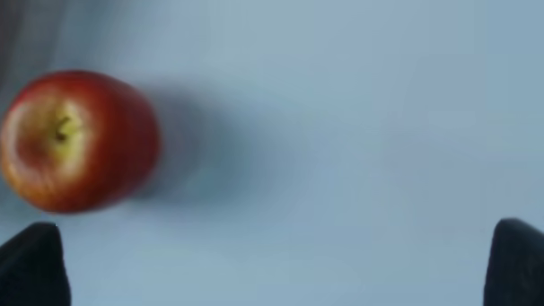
### distance gripper fingertips→the red apple? (Unit: centimetres)
17.8 centimeters

